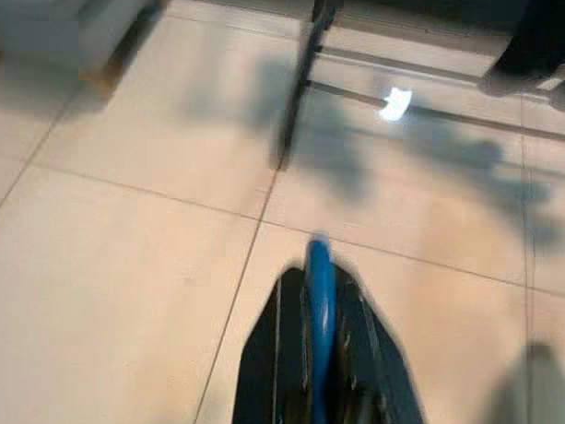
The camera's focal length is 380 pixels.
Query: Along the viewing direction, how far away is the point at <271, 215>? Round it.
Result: 0.79 m.
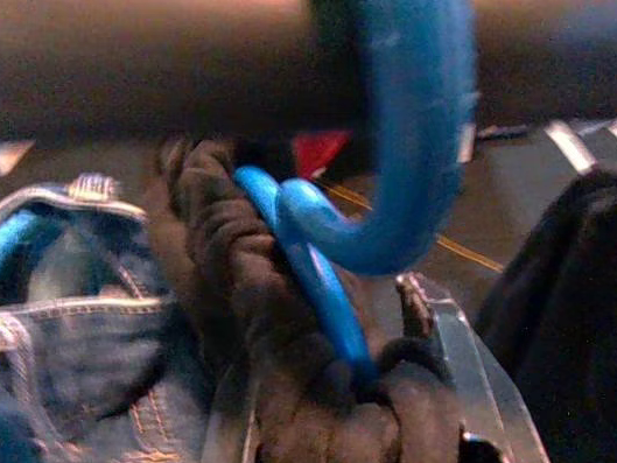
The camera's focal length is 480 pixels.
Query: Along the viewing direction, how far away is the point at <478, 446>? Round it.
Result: 0.06 m.
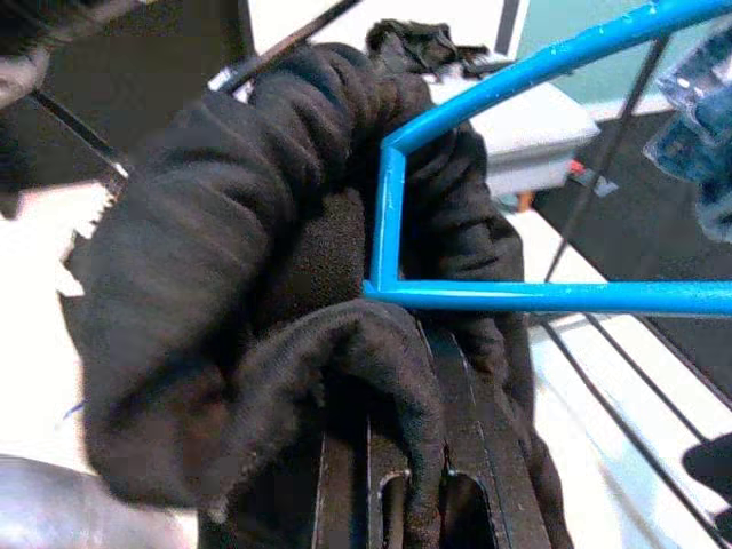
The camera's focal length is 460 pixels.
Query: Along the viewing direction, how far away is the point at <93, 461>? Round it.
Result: 0.06 m.
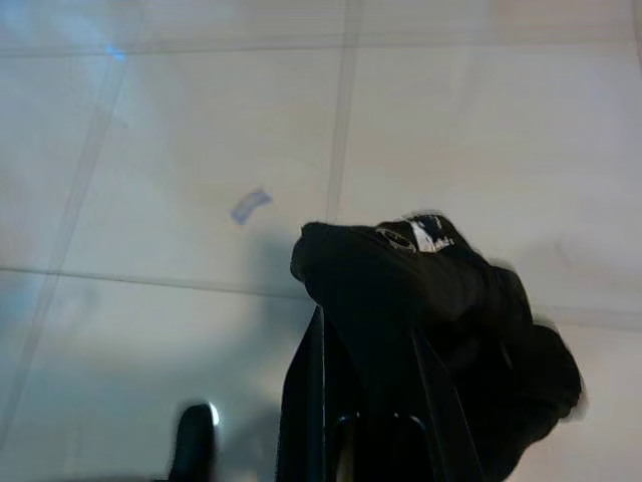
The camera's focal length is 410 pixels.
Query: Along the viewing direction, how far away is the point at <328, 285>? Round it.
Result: 0.08 m.
